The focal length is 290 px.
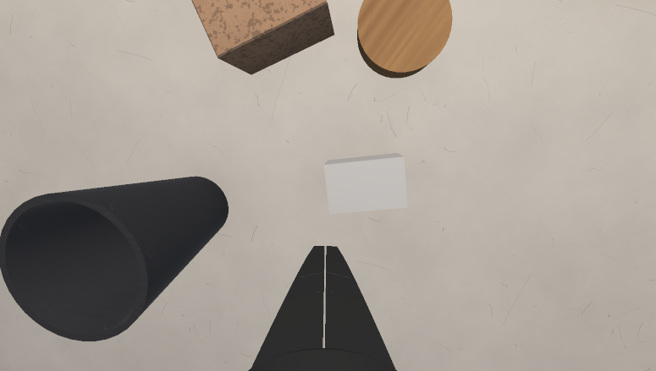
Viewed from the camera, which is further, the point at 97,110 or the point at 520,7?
the point at 97,110

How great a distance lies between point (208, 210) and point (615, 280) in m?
0.274

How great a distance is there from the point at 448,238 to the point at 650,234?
128 mm

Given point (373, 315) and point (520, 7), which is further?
point (373, 315)

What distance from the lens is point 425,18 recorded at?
160mm

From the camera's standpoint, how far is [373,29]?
0.537ft

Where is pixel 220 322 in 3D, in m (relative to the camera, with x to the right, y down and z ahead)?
(-0.085, 0.108, 0.235)

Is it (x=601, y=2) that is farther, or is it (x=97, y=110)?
(x=97, y=110)

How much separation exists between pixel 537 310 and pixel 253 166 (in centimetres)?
22.6

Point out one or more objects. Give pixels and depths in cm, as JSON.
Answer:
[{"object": "box", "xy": [261, 18], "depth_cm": 14.1}, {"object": "block", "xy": [366, 183], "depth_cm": 17.7}, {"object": "cup", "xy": [96, 261], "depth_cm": 15.8}, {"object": "cylinder", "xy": [403, 25], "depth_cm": 16.2}]

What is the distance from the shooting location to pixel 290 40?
16.5 cm

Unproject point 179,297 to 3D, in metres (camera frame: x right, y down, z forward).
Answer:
(-0.117, 0.088, 0.234)

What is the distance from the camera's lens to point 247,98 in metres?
0.199

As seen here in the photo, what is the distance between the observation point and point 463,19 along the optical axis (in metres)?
0.177

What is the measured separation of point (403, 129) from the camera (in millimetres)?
193

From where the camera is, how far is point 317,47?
188 millimetres

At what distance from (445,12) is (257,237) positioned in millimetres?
186

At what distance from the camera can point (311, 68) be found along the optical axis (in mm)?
191
